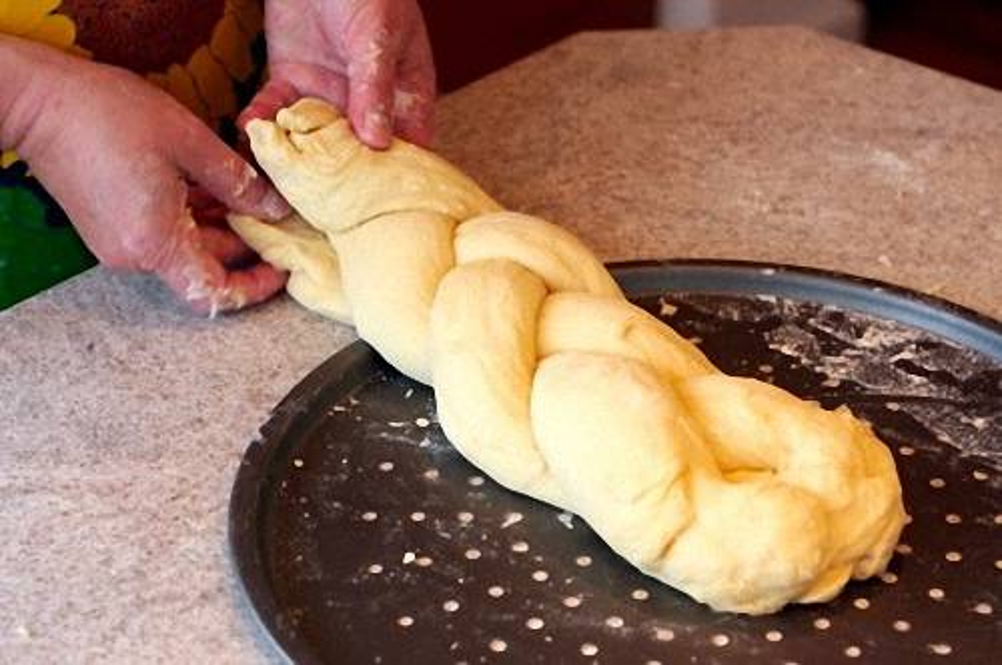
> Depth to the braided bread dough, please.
Roughly 936 millimetres.
